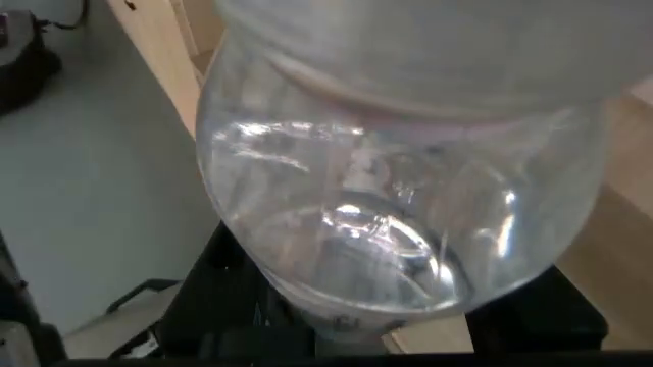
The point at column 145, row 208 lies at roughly 124 cm from the camera.
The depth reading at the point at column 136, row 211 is 123 cm.
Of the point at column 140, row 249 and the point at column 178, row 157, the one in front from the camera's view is the point at column 140, row 249.
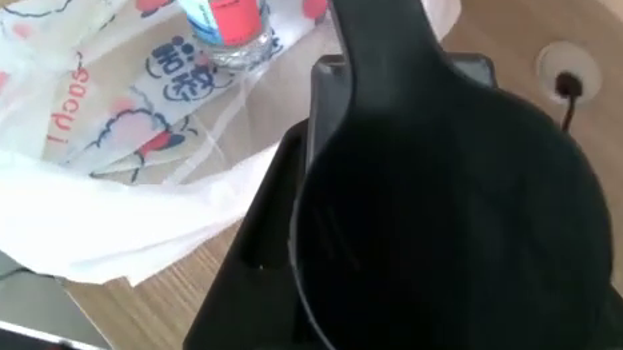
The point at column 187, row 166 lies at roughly 34 cm from the camera.
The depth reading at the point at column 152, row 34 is 36 cm.
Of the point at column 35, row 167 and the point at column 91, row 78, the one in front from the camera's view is the point at column 35, row 167.
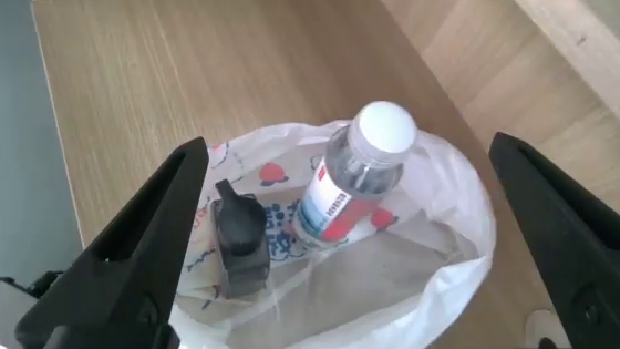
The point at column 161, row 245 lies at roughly 8 cm from the camera.
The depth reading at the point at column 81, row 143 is 36 cm.
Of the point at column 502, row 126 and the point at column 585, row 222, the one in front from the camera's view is the point at column 585, row 222.
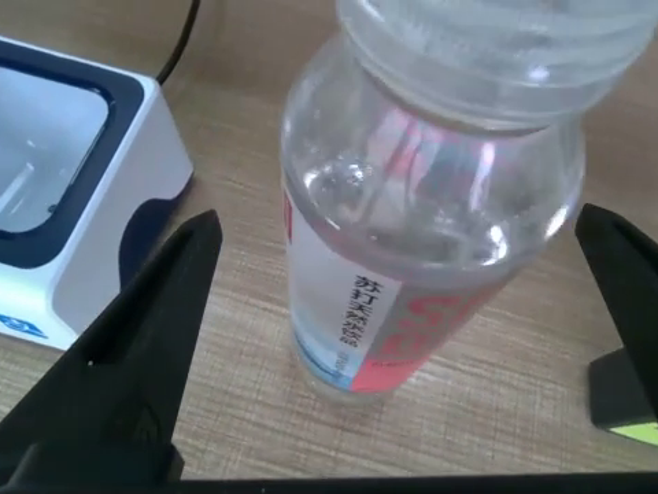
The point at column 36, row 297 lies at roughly 17 cm from the camera.
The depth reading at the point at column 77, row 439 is 6 cm.
